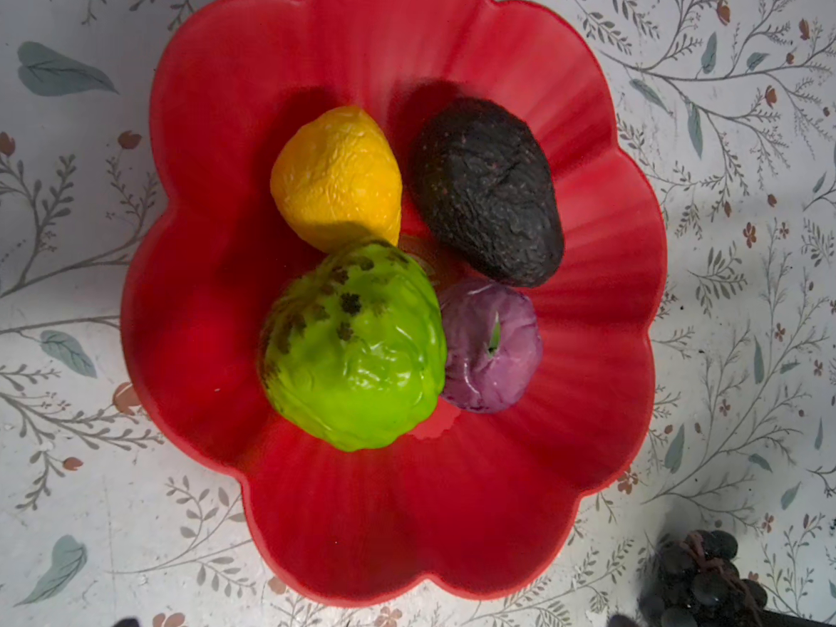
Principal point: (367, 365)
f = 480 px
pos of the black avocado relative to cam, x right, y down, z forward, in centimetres (4.6, -7.9, 20.2)
